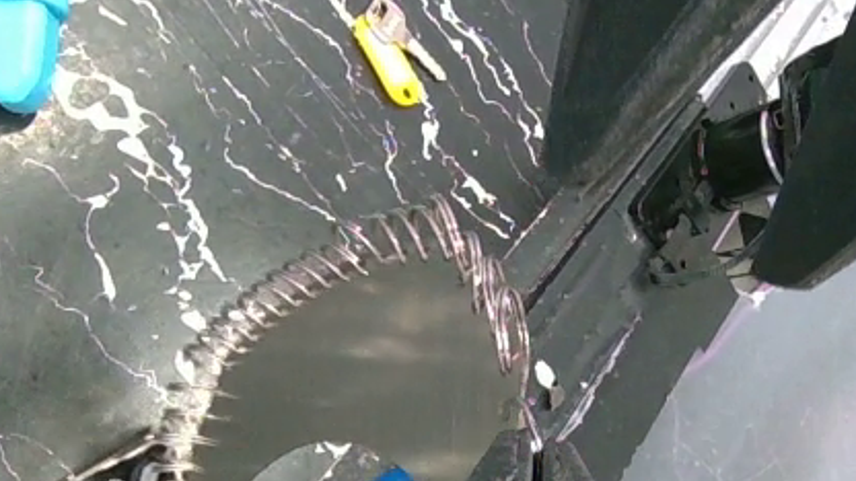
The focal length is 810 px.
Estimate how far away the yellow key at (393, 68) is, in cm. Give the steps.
Actual size ≈ 4.8 cm
Edges: (364, 15), (413, 103)
Apparent size = √((413 − 364)² + (103 − 15)²) = 101 px
Distance = focal length × actual size / apparent size = 810 × 4.8 / 101 = 38.5 cm
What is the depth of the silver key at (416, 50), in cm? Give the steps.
Actual size ≈ 5.3 cm
Edges: (370, 4), (446, 80)
Apparent size = √((446 − 370)² + (80 − 4)²) = 107 px
Distance = focal length × actual size / apparent size = 810 × 5.3 / 107 = 40.1 cm
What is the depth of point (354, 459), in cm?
38.7
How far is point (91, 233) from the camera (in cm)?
31.4
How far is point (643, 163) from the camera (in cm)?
53.8
